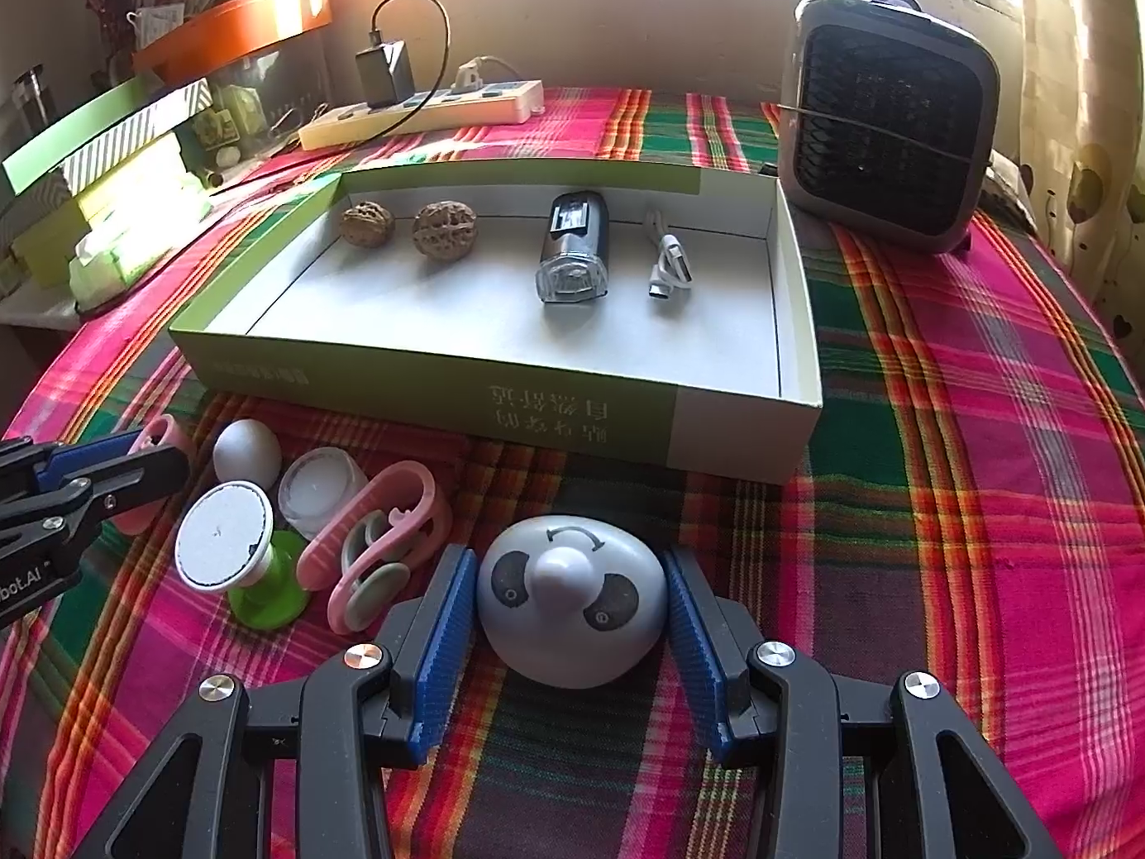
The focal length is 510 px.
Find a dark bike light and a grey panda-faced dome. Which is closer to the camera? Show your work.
Dark bike light: at (573, 247), depth ≈ 19.0 cm
Grey panda-faced dome: at (570, 599), depth ≈ 10.1 cm
Comparison: 10.1 < 19.0
Closer to the camera: grey panda-faced dome
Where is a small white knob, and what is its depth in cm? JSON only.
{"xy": [245, 451], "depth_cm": 14.1}
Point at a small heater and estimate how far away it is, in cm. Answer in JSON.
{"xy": [893, 120], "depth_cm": 17.4}
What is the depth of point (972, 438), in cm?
14.4
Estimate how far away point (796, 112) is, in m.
0.203
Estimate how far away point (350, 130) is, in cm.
41.2
